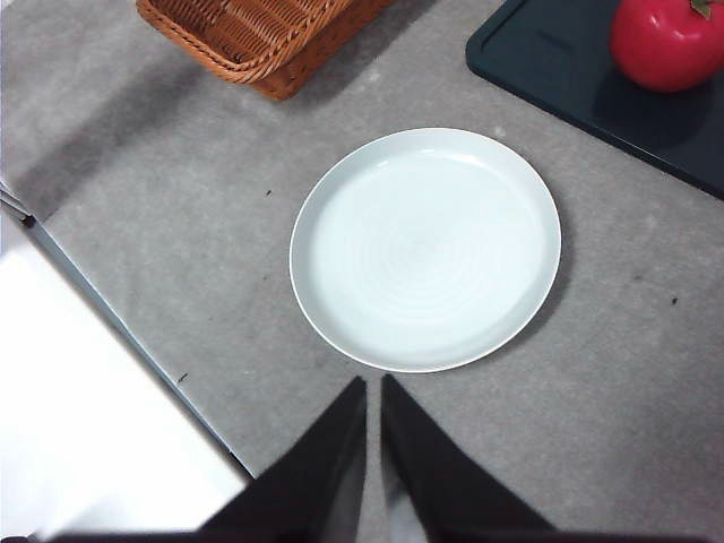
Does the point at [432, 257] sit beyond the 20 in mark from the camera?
No
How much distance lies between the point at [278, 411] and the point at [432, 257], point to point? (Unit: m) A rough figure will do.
0.15 m
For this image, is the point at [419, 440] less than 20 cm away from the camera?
Yes
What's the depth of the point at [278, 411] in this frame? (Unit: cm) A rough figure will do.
34 cm
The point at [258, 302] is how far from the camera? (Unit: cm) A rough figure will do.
38 cm
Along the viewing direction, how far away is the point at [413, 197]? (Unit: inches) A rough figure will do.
15 in
